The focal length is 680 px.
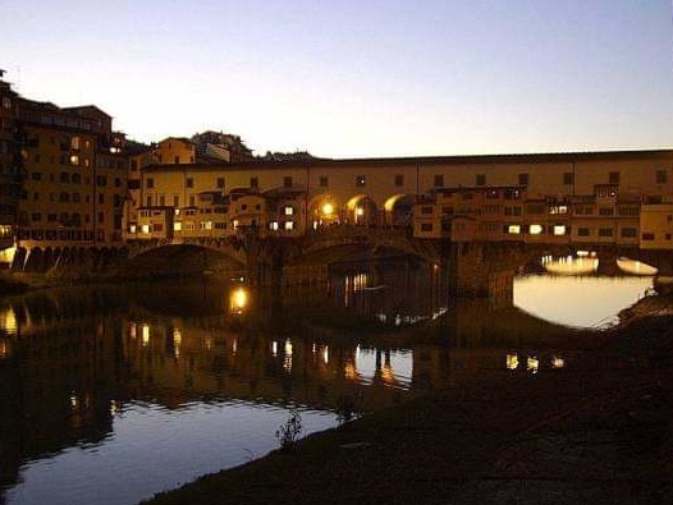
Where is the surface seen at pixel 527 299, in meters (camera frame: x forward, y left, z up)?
(51.48, -14.50, -3.59)

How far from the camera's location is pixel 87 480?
621 inches

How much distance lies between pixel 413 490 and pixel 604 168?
4210 cm

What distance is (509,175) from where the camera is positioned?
52.2 metres

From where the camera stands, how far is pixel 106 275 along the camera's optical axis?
65905mm

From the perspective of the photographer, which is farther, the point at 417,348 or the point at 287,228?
the point at 287,228

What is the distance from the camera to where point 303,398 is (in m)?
23.3

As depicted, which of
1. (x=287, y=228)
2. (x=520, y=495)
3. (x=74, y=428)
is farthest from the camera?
(x=287, y=228)

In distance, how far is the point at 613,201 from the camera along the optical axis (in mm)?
46995

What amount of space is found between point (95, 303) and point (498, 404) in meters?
38.0

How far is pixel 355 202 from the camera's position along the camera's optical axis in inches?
2374

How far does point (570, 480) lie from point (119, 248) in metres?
63.1

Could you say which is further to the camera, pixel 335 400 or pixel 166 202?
pixel 166 202

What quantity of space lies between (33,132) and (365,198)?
31.3m

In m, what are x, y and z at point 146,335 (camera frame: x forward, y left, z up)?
(37.00, 10.25, -4.48)

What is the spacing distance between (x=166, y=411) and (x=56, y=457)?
4.82 meters

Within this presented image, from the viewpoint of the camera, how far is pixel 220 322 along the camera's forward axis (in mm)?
41287

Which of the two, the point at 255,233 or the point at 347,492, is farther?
the point at 255,233

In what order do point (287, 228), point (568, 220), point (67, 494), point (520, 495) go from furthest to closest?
point (287, 228)
point (568, 220)
point (67, 494)
point (520, 495)

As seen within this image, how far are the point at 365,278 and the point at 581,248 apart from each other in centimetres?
2995

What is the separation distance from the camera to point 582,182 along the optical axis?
49.8 meters

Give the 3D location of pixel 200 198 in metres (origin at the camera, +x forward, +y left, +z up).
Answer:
(66.88, 13.32, 5.26)

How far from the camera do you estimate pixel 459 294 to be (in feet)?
169
